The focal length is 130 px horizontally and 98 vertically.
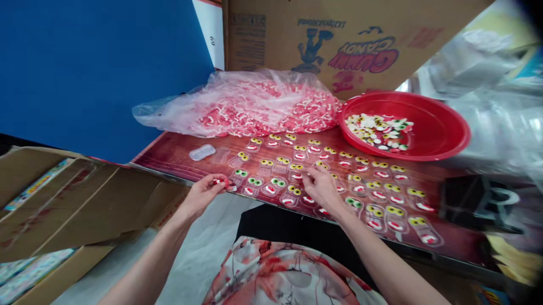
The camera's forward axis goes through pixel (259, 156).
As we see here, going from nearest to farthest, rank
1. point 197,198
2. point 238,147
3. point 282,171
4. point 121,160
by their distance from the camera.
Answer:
1. point 197,198
2. point 282,171
3. point 238,147
4. point 121,160

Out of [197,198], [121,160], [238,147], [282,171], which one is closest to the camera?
[197,198]

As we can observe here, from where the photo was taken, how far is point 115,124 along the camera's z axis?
64.7 cm

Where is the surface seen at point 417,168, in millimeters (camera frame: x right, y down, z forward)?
(486, 49, 408)

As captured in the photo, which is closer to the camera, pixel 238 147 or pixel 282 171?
pixel 282 171

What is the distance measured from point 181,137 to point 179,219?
0.37m

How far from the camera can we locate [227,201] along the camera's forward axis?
3.005ft

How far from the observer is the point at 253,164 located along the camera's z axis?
0.41m

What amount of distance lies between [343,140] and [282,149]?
8.75 inches

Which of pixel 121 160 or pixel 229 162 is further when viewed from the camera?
pixel 121 160

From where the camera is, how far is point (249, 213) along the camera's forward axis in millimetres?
415

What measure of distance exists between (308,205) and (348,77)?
57.6cm

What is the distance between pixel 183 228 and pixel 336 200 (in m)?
0.30

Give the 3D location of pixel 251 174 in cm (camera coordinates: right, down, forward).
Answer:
(-2.3, 7.4, 39.6)

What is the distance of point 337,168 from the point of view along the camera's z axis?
40.1cm

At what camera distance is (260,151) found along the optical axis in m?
0.44

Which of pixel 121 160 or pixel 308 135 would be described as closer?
pixel 308 135

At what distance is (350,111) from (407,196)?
360 mm

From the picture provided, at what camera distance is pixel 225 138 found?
0.47 metres

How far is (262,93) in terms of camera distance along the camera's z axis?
0.46 metres

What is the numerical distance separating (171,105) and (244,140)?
0.23 m

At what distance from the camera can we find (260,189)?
0.37 meters

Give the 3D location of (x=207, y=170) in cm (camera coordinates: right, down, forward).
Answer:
(-16.1, 5.9, 41.5)
